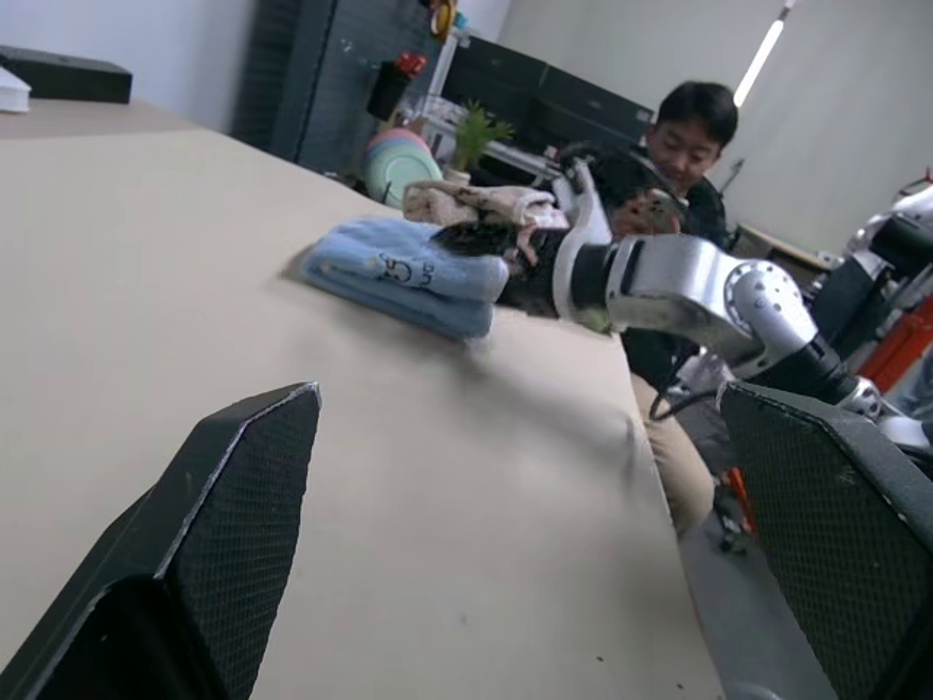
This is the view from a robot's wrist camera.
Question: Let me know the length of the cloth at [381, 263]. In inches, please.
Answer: 6.1

